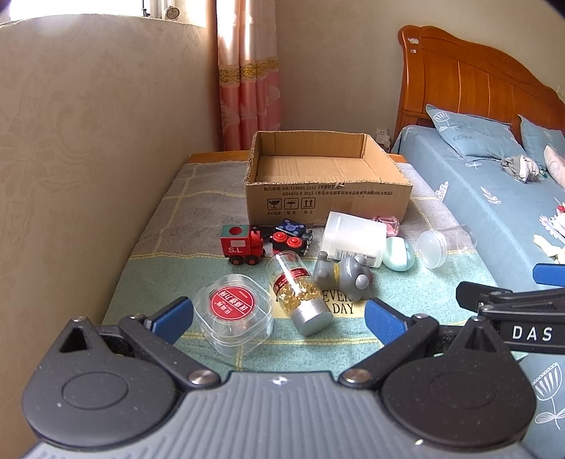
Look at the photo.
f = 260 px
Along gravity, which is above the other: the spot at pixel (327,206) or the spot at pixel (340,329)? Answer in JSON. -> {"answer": "spot at pixel (327,206)"}
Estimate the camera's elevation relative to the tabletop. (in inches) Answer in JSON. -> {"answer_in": 10}
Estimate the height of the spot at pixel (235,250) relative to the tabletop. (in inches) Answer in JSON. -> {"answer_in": 1}
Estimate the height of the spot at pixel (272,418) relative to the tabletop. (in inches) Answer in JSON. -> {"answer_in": 8}
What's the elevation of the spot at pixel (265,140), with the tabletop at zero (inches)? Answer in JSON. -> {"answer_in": 2}
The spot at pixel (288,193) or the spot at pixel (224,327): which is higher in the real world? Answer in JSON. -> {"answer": "spot at pixel (288,193)"}
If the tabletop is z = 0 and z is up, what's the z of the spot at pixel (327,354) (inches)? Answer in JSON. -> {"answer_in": 0}
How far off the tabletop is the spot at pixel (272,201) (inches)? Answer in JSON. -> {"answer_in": 2}
